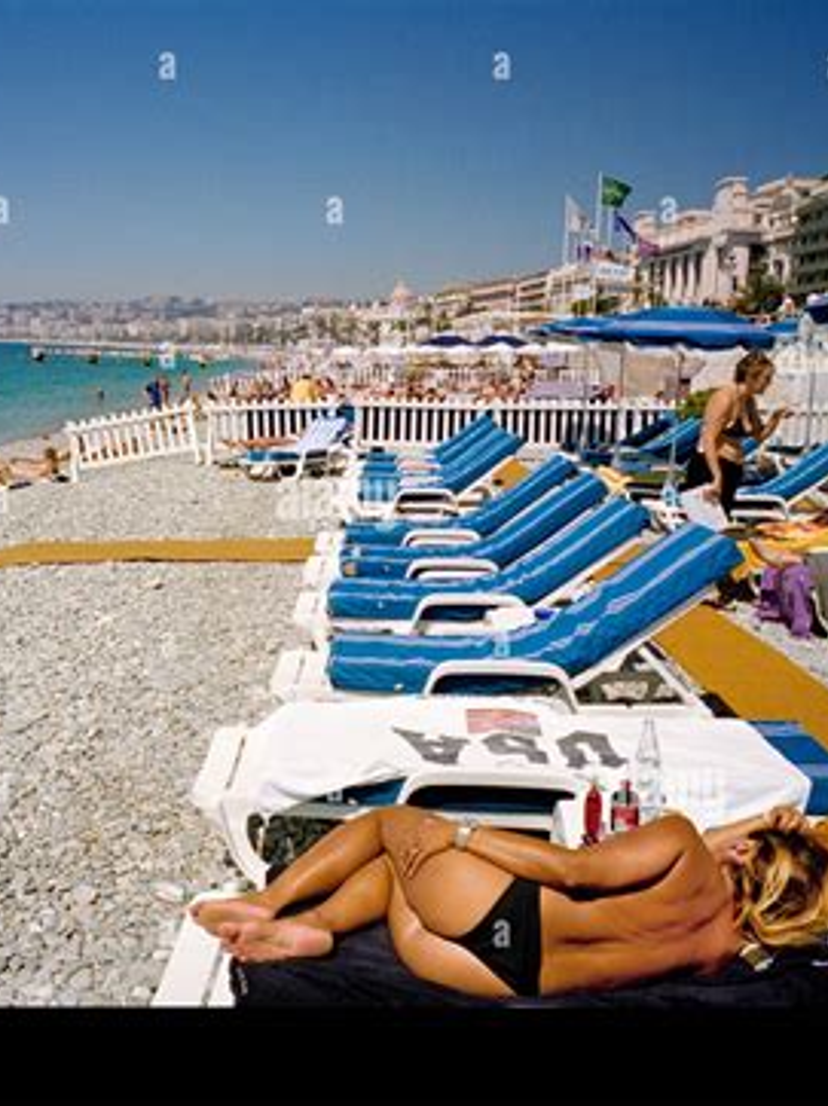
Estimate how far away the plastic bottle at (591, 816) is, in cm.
297.1
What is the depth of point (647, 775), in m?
3.146
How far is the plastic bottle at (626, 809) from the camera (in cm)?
297.7
